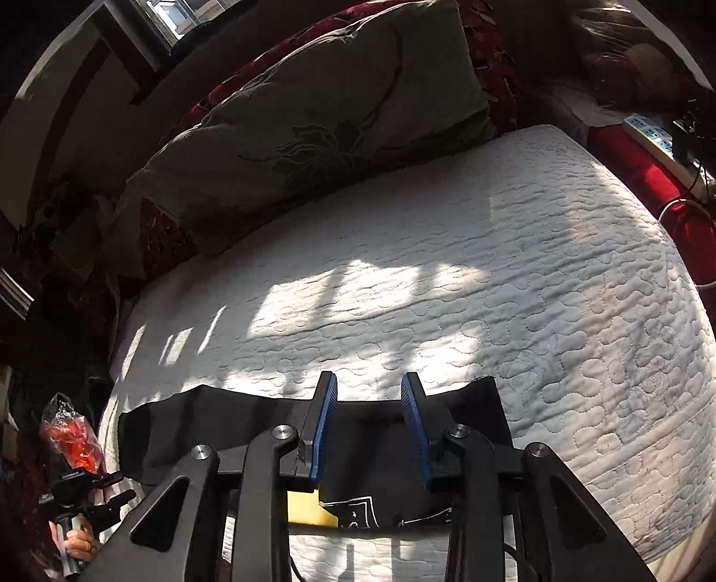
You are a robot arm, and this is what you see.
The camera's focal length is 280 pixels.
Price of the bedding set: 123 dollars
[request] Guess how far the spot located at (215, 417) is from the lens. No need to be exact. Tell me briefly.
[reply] Close to 247 millimetres.
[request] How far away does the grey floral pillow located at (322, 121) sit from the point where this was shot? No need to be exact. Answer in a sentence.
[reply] The camera is 326 millimetres from the grey floral pillow located at (322, 121).
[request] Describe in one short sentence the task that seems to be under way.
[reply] The gripper seems to be about to handle or fold a black piece of fabric.
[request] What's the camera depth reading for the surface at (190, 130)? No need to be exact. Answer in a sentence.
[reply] The camera is 320 millimetres from the surface at (190, 130).
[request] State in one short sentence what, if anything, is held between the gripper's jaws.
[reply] The jaws are open and don't appear to be holding anything.
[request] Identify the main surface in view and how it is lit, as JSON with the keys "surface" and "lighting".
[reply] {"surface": "bed with a white quilted cover", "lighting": "patches of sunlight and shadow"}
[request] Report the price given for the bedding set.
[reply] 123 dollars
